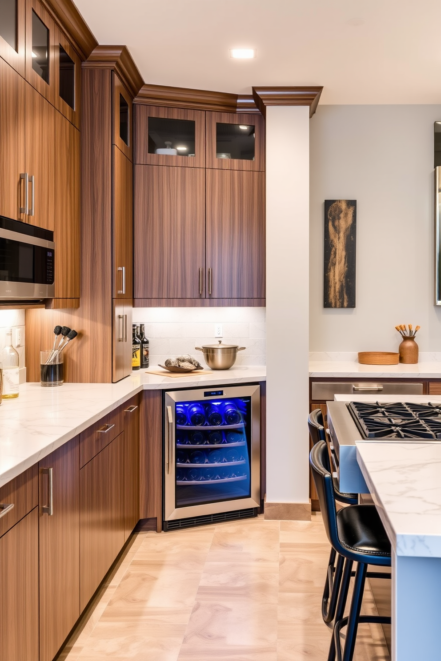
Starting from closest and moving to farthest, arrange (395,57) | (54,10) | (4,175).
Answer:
(4,175) < (54,10) < (395,57)

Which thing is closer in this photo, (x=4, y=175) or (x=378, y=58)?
(x=4, y=175)

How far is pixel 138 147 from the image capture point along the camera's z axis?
3525 mm

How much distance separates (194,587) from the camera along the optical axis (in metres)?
2.64

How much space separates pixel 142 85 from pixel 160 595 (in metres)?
2.97

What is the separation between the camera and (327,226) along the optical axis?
398 cm

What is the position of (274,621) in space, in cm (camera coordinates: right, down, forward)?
(23, 127, 235)

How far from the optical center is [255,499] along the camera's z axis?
3551 millimetres

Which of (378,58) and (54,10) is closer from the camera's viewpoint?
(54,10)

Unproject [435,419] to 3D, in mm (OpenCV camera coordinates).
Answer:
(790, 327, 1982)

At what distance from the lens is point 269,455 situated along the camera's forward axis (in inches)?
140

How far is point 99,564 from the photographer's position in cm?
247

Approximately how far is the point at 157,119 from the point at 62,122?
102 centimetres

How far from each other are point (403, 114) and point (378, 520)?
3.21m

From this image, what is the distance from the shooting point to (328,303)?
3.98m

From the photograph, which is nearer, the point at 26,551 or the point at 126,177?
the point at 26,551

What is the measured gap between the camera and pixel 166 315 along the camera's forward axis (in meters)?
3.96

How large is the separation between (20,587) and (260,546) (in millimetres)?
1770

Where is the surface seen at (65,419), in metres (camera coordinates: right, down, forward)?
(-0.61, 0.35, 2.11)

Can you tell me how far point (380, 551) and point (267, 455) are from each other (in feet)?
6.55

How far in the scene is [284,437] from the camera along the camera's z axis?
3.55 meters

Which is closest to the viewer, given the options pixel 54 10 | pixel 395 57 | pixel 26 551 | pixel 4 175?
pixel 26 551

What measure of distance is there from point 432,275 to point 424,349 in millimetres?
550
